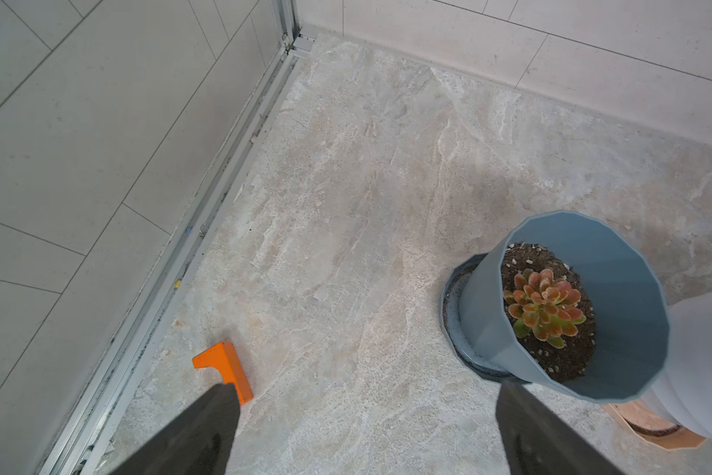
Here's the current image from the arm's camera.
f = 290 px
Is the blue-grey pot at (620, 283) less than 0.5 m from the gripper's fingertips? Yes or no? Yes.
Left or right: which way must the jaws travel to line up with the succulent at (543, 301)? Right.
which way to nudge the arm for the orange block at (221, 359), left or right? Left.
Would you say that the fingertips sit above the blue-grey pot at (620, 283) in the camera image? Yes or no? No.
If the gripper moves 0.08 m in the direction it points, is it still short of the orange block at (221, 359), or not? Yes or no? Yes.
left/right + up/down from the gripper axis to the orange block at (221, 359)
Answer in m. Left 0.140 m; down 0.139 m.
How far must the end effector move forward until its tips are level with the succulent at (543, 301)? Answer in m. 0.136 m.
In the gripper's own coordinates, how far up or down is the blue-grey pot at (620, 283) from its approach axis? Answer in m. Down 0.069 m.
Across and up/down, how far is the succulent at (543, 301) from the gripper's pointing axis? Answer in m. Right 0.152 m; down 0.079 m.
